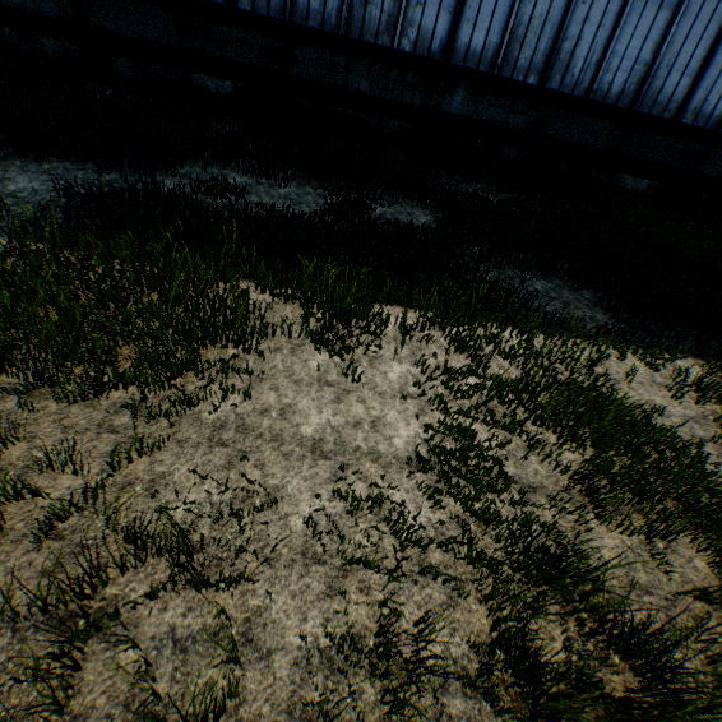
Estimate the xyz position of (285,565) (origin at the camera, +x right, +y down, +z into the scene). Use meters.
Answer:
(-0.61, 1.64, 3.18)

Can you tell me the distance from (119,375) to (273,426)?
5.40ft

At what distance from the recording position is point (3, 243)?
5315mm

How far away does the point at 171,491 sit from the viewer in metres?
3.41

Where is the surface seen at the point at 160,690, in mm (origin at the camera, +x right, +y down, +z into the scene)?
(-1272, 2088, 2468)

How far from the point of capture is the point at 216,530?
3262mm

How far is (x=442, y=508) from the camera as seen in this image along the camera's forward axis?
3.84 metres

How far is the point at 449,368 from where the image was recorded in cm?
529

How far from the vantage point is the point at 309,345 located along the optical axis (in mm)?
5183

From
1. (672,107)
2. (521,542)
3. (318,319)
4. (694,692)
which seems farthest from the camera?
(672,107)

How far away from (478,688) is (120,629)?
254 cm

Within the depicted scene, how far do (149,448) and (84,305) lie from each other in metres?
2.07

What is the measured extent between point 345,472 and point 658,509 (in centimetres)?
334

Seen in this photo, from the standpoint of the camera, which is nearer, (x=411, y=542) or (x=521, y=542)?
(x=411, y=542)

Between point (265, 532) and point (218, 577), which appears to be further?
point (265, 532)

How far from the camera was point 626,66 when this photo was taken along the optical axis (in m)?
12.0

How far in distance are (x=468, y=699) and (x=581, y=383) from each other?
4050 mm

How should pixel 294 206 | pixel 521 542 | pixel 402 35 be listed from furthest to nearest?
pixel 402 35 > pixel 294 206 > pixel 521 542

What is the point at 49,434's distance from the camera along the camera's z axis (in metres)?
3.53

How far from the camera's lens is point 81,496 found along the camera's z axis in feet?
9.53

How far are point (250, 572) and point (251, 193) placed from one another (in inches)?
282

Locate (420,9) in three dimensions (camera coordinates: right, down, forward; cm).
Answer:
(153, -916, 1105)

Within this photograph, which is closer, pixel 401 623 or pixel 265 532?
pixel 401 623
